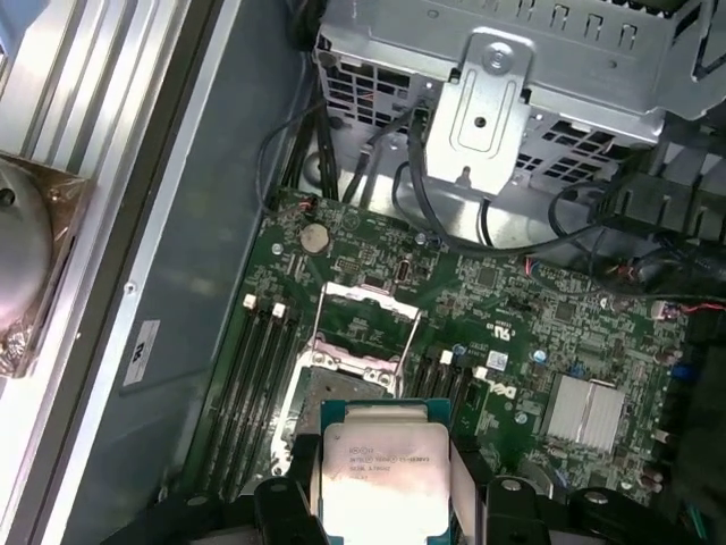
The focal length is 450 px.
the surface at 396,239 observed depth (cm): 32
sensor-to-surface at 368,287 distance (cm): 31
Distance (the surface at 681,181, the surface at 396,239) (cm): 17
nearer the camera, the surface at 563,427 or the surface at 649,34: surface at 649,34
the surface at 509,73 depth from viewpoint (cm): 24
straight-line distance the surface at 649,34 to the surface at 563,427 (cm): 24
